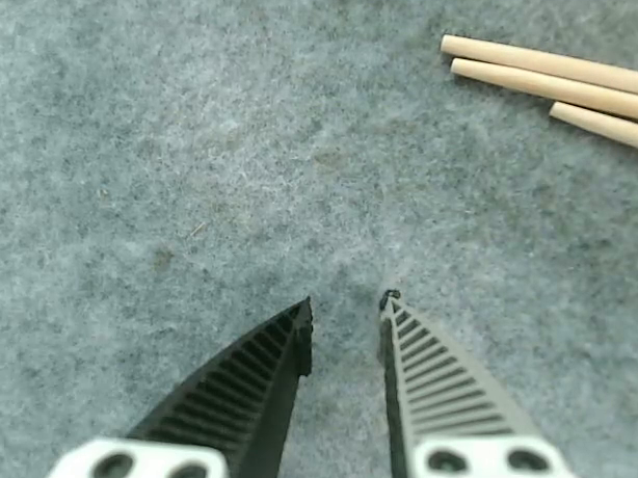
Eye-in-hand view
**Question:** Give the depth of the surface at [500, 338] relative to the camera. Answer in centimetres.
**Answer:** 12.4 cm

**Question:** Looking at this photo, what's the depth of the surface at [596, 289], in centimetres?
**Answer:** 12.1 cm

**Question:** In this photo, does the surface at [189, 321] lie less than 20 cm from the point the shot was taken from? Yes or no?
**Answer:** yes

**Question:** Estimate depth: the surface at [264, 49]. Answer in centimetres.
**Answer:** 13.8 cm

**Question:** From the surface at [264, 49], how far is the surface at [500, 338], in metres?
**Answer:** 0.105 m

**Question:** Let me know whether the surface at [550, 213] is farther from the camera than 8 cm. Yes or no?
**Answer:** yes

